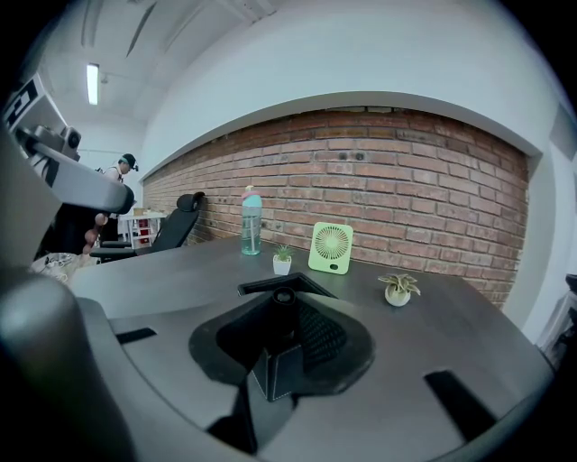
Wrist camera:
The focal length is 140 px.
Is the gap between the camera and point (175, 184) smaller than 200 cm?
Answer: yes
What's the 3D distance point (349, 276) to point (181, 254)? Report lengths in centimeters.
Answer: about 62.4 cm
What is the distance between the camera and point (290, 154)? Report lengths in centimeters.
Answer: about 64.1 cm
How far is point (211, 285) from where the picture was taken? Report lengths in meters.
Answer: about 0.312 m
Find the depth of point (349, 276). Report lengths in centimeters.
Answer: about 41.7 cm
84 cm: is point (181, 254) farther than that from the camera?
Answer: no
